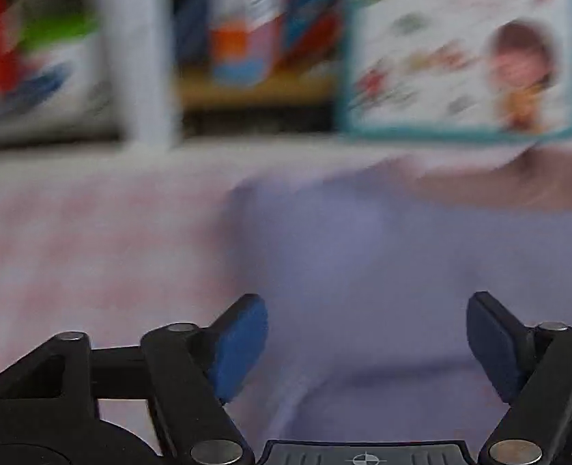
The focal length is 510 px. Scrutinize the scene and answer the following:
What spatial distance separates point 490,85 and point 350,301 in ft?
0.91

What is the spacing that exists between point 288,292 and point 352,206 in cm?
8.6

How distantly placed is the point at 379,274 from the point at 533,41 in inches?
11.73

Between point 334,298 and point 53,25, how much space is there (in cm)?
39.9

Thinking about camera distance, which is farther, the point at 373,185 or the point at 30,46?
the point at 30,46

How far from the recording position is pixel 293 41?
483mm

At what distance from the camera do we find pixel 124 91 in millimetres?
419

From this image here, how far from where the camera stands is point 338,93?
1.410ft

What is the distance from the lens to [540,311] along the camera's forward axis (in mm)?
242

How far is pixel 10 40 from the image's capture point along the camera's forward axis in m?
0.44

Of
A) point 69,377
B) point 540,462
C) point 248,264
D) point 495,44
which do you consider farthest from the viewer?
point 495,44

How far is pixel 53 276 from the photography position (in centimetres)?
28.2

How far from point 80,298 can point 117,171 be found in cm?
14.6

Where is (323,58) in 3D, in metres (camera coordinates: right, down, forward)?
(0.033, -0.163, 0.460)

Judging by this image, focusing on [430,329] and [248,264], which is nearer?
[430,329]

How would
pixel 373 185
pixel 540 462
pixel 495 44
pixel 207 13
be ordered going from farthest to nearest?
pixel 207 13
pixel 495 44
pixel 373 185
pixel 540 462

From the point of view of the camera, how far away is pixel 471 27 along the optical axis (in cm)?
40.6

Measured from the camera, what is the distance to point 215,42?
43.5cm

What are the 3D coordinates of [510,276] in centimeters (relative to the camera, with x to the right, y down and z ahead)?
(12.4, 2.7, 26.6)

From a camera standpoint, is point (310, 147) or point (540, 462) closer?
point (540, 462)

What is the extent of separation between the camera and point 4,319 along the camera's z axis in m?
0.25

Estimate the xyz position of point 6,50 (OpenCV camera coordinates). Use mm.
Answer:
(-281, -165, 422)

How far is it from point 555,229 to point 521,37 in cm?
21.3
